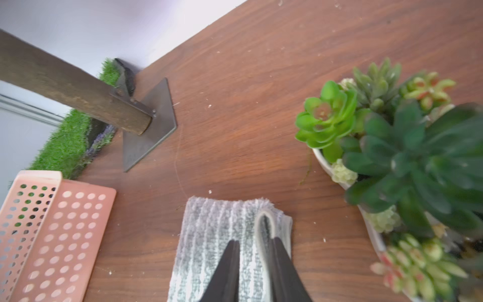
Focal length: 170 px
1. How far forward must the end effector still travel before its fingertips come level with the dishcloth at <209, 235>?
About 0.053 m
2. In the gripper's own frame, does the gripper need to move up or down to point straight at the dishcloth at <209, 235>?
Down
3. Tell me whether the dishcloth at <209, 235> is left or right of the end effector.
Left
